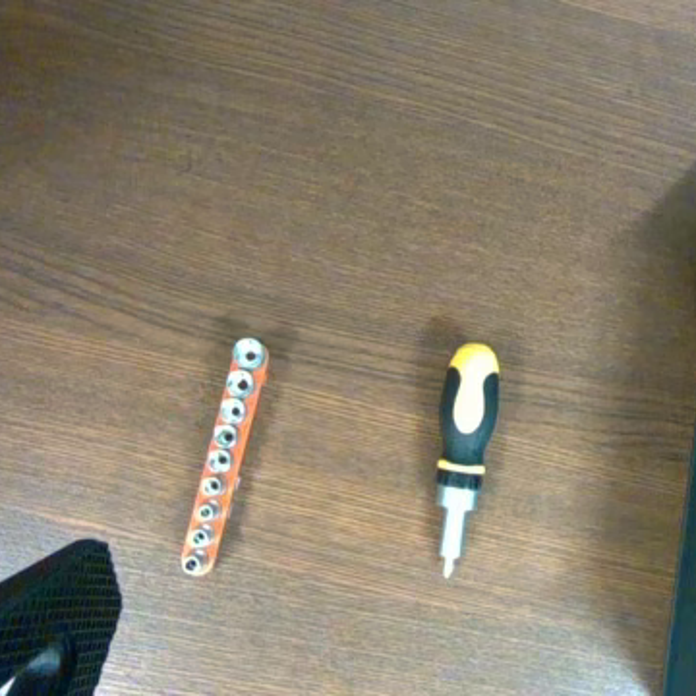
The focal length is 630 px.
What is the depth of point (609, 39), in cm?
40.2
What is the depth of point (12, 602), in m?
0.072
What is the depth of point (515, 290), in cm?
36.3
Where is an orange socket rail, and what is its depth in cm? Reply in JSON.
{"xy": [250, 360], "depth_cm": 32.5}
